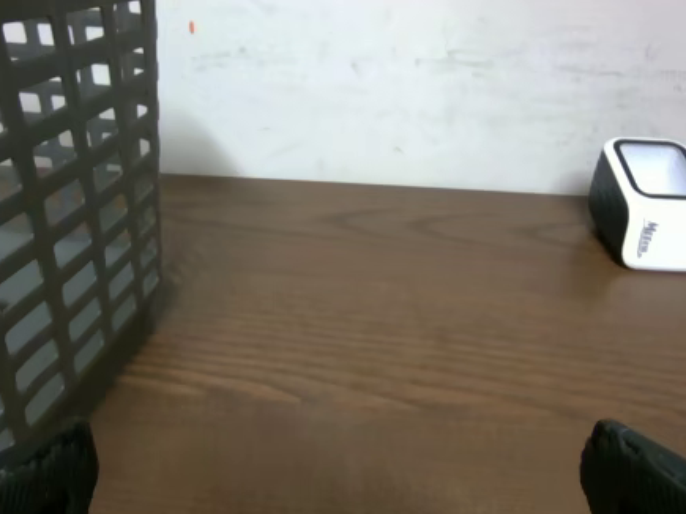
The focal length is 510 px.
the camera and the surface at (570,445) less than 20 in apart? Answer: yes
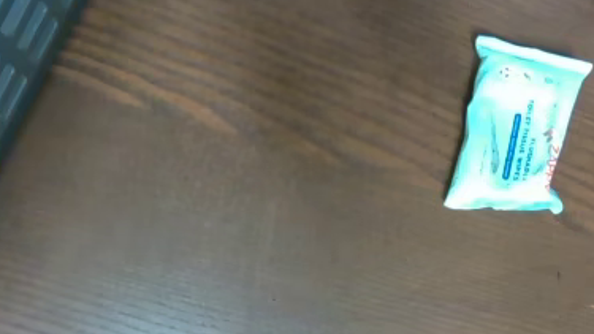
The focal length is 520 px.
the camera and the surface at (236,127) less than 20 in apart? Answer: yes
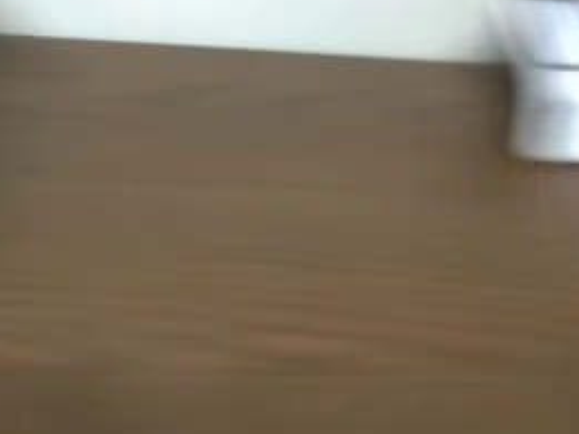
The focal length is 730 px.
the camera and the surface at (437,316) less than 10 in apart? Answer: no
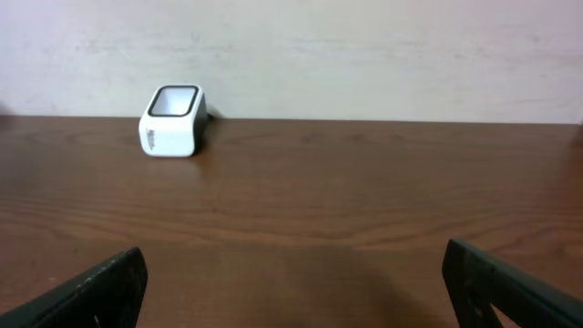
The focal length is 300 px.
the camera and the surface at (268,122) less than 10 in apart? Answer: no
